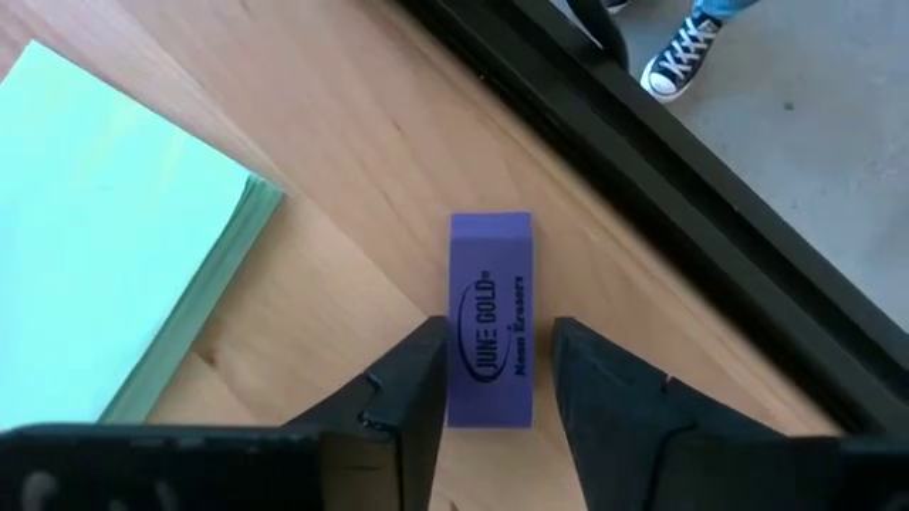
The length of the purple eraser is about 0.042 m.
The purple eraser measures 0.016 m across.
Along the camera's viewing axis, the purple eraser is 0.091 m out.
